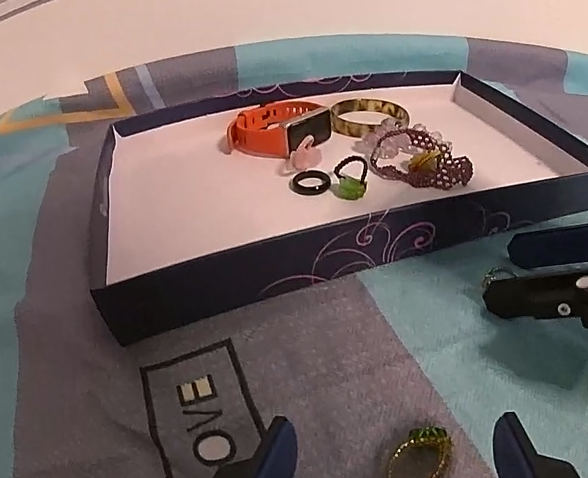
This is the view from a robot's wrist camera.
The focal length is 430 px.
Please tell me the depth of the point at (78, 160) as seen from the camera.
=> About 31.8cm
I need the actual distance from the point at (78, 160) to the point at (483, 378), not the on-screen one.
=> About 32.6cm
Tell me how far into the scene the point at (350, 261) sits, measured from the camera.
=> About 18.8cm
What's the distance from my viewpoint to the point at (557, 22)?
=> About 44.6cm
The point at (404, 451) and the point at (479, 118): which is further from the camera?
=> The point at (479, 118)
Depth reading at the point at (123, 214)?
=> About 24.5cm
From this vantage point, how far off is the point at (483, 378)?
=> About 14.5cm
